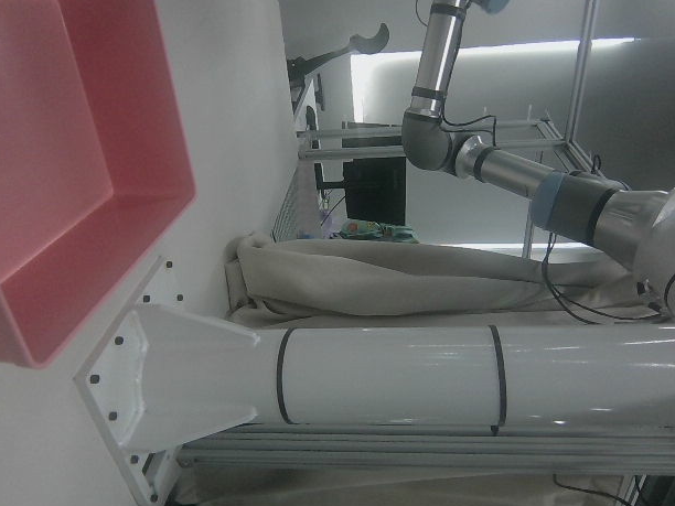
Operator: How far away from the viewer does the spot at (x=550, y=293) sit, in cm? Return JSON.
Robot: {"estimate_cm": 103.2}
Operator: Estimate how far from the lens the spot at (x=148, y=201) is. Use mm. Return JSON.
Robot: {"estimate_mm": 597}
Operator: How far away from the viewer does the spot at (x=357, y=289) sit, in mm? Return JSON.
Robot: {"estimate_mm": 987}
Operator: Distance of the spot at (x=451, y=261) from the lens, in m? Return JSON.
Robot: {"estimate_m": 1.063}
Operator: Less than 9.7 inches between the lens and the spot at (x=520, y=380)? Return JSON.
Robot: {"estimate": false}
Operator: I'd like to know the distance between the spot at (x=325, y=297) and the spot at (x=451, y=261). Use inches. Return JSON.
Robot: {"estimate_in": 11.1}
